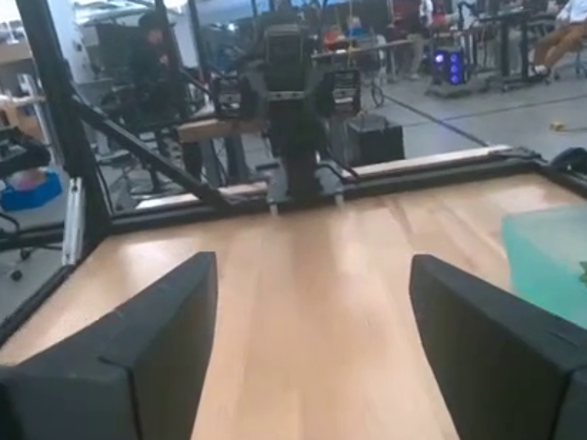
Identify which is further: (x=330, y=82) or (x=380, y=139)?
(x=380, y=139)

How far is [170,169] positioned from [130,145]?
0.07 metres

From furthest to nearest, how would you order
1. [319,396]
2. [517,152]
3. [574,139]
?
1. [574,139]
2. [517,152]
3. [319,396]

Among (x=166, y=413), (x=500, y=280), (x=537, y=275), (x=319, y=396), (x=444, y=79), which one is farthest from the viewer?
(x=444, y=79)

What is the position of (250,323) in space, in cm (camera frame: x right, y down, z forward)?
(-4.4, 10.4, 46.6)

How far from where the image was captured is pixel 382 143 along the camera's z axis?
8.441 ft

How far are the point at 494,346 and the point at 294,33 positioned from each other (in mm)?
549

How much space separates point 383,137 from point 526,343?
2.59 m

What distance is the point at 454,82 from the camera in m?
4.91

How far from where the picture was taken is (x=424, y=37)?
477.4 cm

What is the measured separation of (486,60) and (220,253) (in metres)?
5.00

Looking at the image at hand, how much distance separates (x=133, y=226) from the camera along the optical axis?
793 millimetres

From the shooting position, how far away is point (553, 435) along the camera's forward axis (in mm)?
63

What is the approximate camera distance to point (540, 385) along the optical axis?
0.07 metres

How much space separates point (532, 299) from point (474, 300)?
386 mm

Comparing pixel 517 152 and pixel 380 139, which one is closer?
pixel 517 152

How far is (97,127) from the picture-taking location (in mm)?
725

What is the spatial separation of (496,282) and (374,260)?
136 millimetres

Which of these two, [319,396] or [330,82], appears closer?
[319,396]

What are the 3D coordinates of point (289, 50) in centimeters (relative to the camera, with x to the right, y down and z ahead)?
(-0.6, -21.0, 57.0)

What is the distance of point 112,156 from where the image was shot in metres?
0.85

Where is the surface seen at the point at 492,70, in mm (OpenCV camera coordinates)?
(2058, -1555, 4877)

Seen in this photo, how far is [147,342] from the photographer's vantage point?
6.6 centimetres
